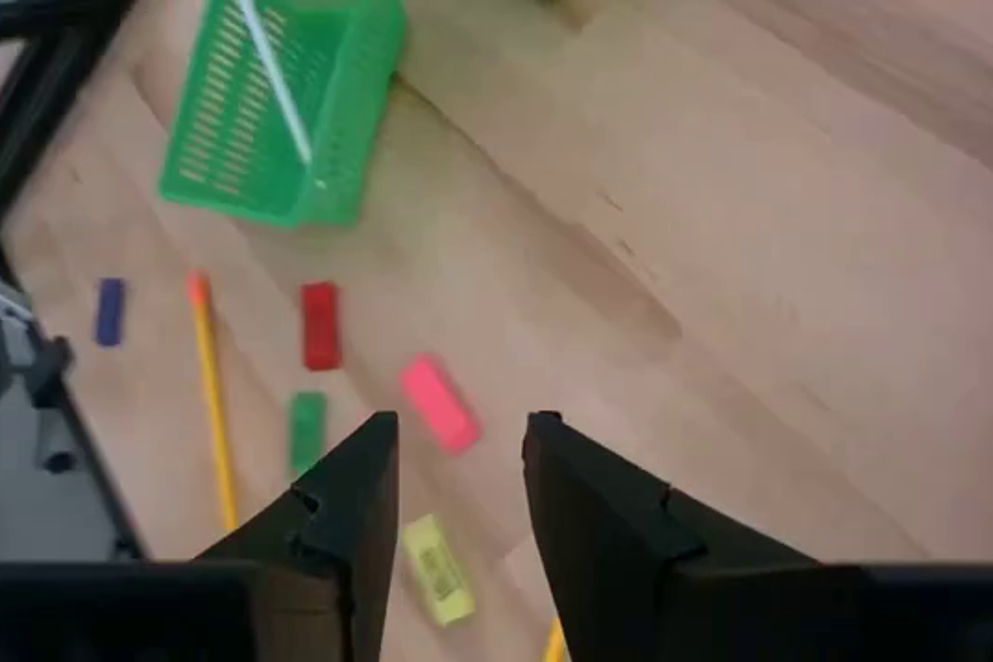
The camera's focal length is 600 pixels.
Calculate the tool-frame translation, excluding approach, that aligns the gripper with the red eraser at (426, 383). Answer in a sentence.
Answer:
Aligning the claw with the red eraser at (426, 383) in the gripper frame takes 4 millimetres left and 77 millimetres down.
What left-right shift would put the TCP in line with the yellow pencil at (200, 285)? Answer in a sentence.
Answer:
The off-center distance of the yellow pencil at (200, 285) from the gripper centerline is 150 millimetres left.
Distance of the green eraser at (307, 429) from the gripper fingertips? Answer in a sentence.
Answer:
From the fingertips, the distance to the green eraser at (307, 429) comes to 242 millimetres.
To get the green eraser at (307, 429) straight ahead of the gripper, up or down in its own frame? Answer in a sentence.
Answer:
In the end effector's frame, pointing straight at the green eraser at (307, 429) requires the gripper to move down.
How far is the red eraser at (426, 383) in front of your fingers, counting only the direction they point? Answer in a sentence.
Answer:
Along where the gripper points, the separation between its tips and the red eraser at (426, 383) is 185 millimetres.
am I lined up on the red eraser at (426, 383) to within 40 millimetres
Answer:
No.
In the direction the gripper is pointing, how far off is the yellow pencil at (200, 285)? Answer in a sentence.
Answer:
Looking down the gripper's axis, the fingertips are behind the yellow pencil at (200, 285) by 284 millimetres.
